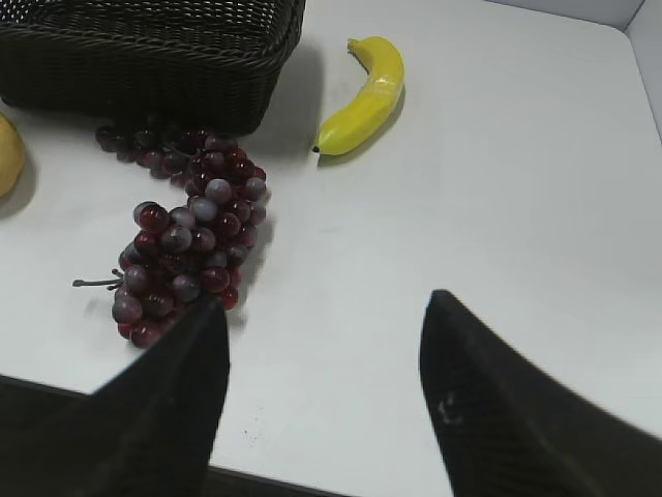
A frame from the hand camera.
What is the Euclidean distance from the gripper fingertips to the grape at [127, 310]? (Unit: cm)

23.3

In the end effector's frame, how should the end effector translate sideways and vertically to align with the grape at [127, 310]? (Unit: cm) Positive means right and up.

-12.1, -10.3

